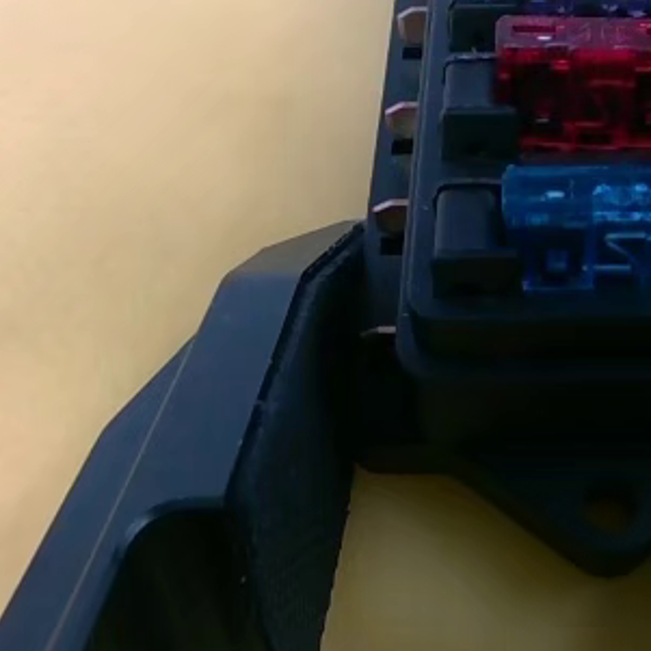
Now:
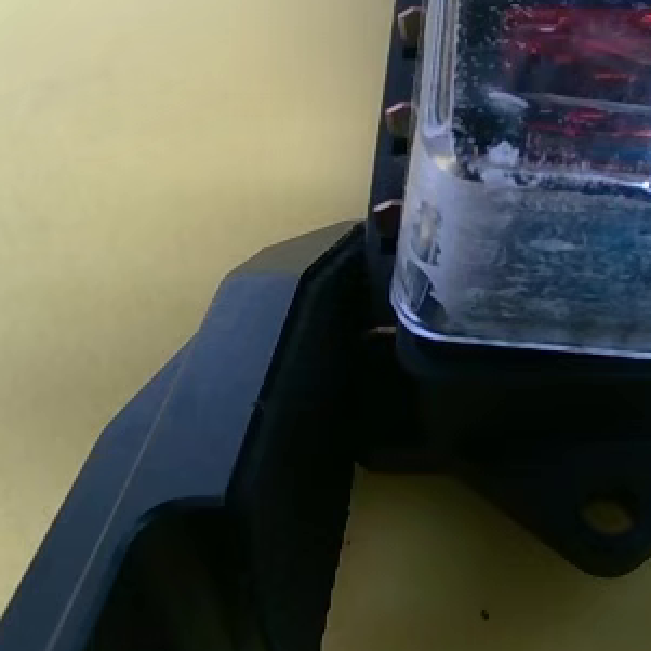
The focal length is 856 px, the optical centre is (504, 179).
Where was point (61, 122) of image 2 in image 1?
[226, 111]
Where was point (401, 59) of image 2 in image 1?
on the gripper
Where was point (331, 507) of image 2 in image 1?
on the gripper
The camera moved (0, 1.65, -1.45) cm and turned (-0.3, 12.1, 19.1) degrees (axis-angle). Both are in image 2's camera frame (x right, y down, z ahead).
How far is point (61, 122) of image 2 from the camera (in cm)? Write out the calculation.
In image 1: (226, 111)
Lens distortion: small
Corrected for the turn = (226, 111) rotated by (0.3, -12.1, -19.1) degrees = (2, 236)
Shift in y = 236 - 122 = 114 px
Pixels from centre = 236 - 179 = 57 px
Depth = (focal length · move down - pixels from centre · move ahead) / shift = (856 · 1.65 - 57 · (-1.45)) / 114 = (1412.4 - (-82.65)) / 114 = 1495.05 / 114 = 13.1 cm
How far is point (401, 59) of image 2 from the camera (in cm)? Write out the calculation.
In image 1: it moves with the camera, so can't triangulate
Depth ≈ 12.1 cm
